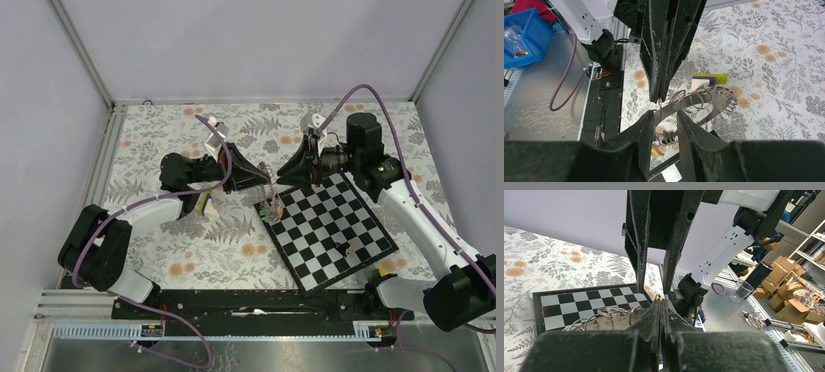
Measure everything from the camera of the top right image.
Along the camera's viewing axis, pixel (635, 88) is 53.0 cm out.
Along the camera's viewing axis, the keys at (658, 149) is 41.9 cm out.
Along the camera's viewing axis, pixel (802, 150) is 3.2 cm out.
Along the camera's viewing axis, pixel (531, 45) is 64.0 cm out.
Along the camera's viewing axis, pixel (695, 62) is 53.6 cm out.
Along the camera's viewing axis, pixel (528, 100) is 59.6 cm out.
